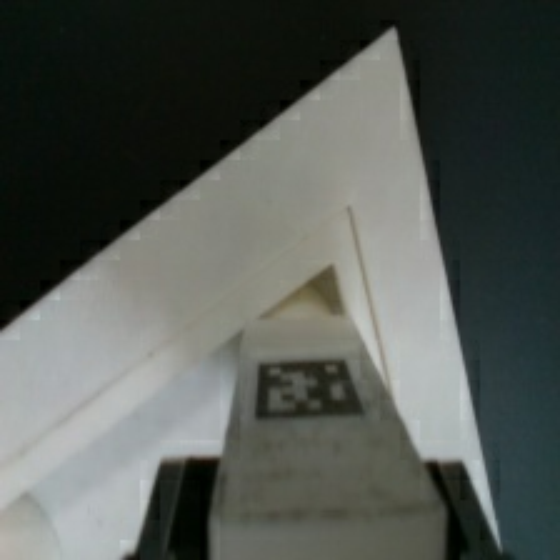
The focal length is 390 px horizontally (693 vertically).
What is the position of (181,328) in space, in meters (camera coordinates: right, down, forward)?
(-0.029, 0.009, 0.113)

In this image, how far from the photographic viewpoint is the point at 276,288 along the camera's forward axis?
11.1cm

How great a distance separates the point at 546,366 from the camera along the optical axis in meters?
0.14

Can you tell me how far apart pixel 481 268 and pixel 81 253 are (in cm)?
14.1

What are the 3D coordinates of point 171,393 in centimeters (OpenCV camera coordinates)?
(-4.1, 2.4, 14.3)

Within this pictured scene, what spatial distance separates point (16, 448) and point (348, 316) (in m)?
0.10

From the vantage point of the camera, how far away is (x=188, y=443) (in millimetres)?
145

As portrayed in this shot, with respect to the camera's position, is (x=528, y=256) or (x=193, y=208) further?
(x=528, y=256)

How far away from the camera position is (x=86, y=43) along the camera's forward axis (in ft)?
0.43

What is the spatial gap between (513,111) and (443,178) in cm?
2.6

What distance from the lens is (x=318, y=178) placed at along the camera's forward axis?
0.11m

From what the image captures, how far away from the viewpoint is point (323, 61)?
13.1 cm

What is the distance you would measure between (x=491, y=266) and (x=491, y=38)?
1.71 inches

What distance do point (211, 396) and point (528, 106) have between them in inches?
4.85

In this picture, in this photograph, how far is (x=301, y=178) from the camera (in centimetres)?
10.8

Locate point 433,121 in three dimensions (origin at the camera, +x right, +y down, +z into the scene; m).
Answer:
(0.051, -0.029, 0.134)

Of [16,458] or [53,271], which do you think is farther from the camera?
[53,271]

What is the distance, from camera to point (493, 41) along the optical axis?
131 mm

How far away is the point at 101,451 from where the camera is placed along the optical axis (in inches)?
5.70

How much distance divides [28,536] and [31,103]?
0.275 feet

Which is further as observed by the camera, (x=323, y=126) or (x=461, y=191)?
(x=461, y=191)
